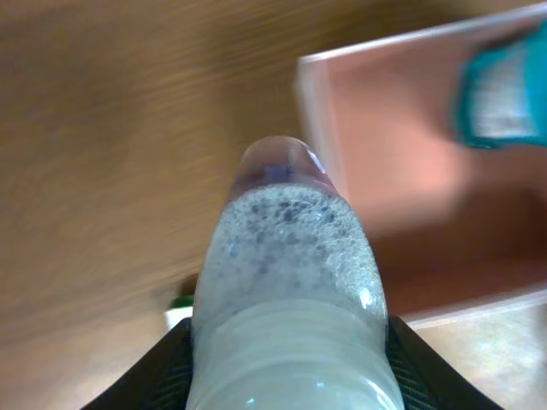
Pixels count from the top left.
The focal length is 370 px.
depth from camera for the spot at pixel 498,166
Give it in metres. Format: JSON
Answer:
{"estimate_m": 0.321}
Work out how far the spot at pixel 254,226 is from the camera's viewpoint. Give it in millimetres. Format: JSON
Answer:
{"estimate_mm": 86}
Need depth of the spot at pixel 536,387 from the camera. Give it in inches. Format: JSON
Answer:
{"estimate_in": 13.9}
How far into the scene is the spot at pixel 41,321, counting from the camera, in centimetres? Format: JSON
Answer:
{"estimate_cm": 35.7}
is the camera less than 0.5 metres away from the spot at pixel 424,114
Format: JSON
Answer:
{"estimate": true}
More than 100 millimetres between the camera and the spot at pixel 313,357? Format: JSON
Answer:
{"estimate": false}
